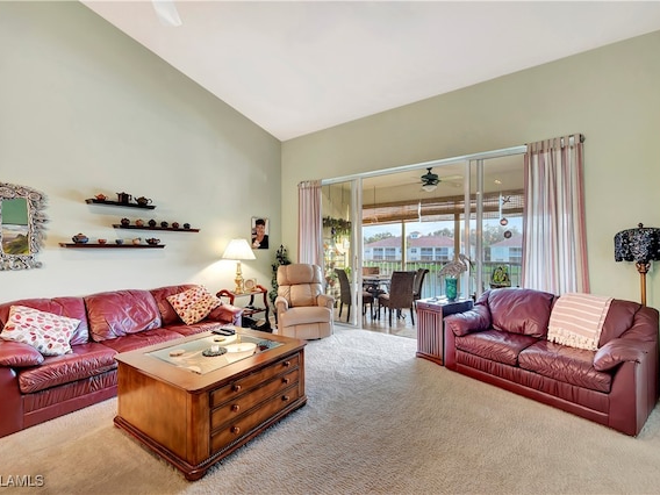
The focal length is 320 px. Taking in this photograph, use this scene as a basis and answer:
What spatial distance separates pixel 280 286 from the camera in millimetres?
4988

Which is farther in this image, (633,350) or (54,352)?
(54,352)

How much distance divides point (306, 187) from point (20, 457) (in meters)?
4.62

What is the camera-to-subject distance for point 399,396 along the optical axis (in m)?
2.78

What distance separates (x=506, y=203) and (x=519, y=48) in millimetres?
1672

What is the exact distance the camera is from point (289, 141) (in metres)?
6.01

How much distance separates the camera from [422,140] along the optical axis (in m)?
4.47

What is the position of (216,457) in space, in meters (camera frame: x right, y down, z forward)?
(-0.68, 1.26, 1.93)

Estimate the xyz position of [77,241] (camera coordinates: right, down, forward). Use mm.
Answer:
(-2713, -70, 3472)

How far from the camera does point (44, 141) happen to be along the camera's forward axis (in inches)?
130

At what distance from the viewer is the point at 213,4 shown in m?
3.24

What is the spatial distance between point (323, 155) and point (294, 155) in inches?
27.1

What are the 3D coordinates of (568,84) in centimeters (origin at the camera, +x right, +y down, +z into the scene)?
(258, -176, 338)

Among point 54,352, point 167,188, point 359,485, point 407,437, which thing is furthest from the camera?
point 167,188

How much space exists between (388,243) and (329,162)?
172 cm

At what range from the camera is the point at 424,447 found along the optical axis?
6.79ft

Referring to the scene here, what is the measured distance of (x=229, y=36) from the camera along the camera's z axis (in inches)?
145

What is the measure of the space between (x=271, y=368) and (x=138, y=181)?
312 cm

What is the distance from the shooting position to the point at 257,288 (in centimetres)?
521

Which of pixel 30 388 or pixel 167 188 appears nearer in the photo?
pixel 30 388

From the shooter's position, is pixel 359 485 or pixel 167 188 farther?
pixel 167 188

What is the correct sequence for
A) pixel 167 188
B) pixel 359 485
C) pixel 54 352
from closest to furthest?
pixel 359 485 < pixel 54 352 < pixel 167 188

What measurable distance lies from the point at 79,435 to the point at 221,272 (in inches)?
115
